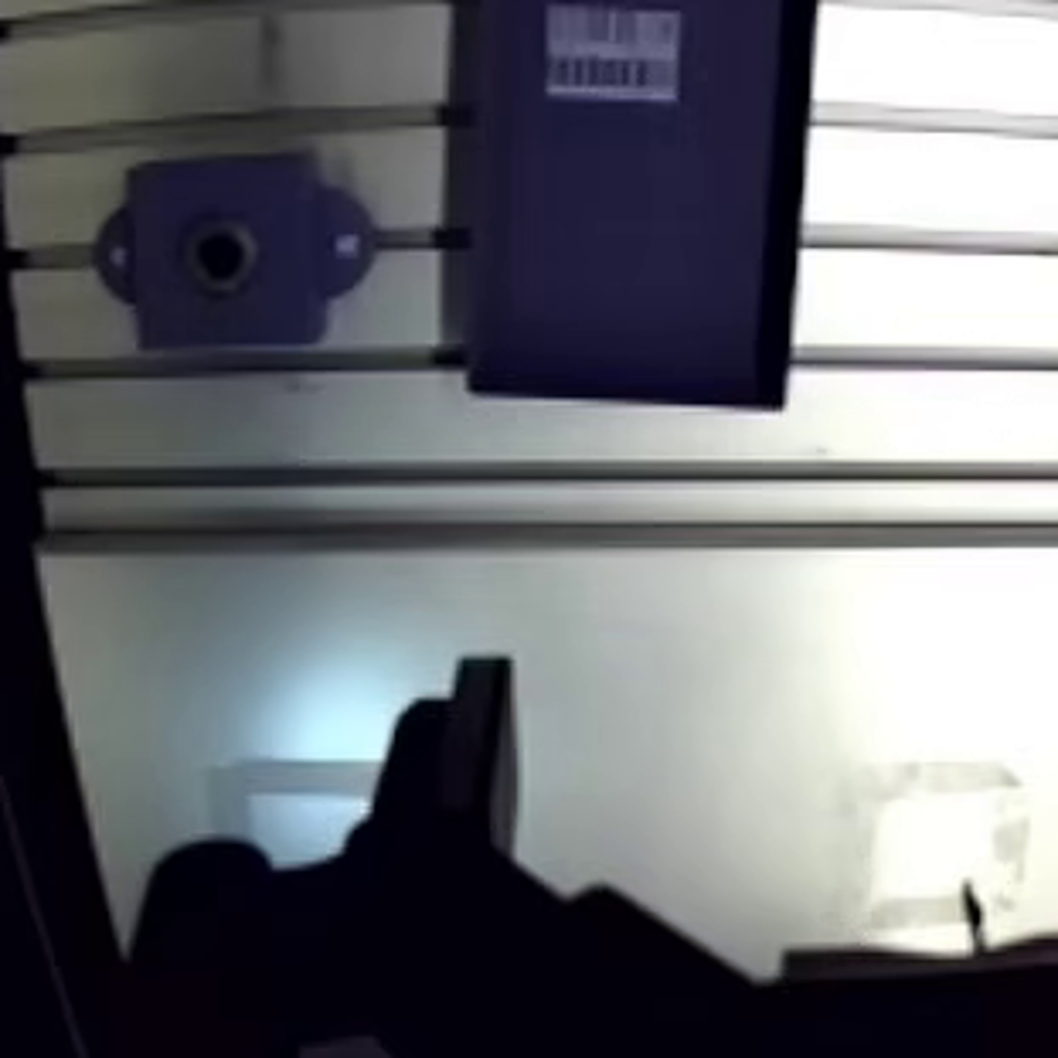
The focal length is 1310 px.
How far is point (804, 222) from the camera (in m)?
0.514
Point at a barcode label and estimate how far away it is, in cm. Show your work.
Pixel: (617, 49)
Endpoints: (549, 54), (678, 54)
Size in pixels = 678 - 549 = 129 px
Real size ≈ 5.0 cm
Depth = focal length × real size / size in pixels = 1310 × 5.0 / 129 = 50.8 cm
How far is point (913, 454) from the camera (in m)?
0.548
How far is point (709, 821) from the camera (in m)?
0.599
